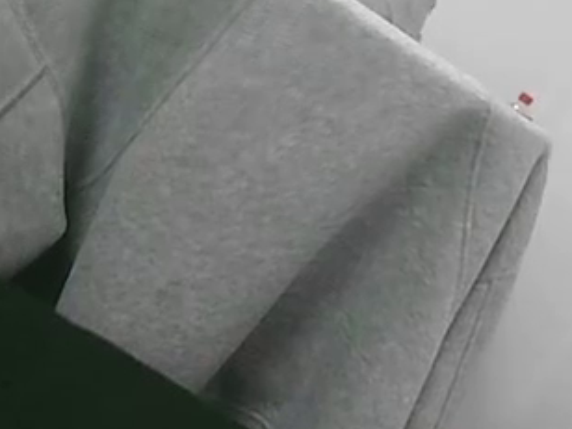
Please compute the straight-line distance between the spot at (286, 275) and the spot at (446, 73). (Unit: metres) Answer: approx 0.189 metres
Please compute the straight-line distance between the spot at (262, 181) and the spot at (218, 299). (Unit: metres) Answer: approx 0.093 metres
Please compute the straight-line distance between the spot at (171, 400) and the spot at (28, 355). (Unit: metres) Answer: approx 0.082 metres
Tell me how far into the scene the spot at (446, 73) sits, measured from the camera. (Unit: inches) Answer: Maybe 23.7 inches.
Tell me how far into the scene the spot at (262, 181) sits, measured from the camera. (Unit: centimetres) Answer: Its depth is about 59.9 centimetres.
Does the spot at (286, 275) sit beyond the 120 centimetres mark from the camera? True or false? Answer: False
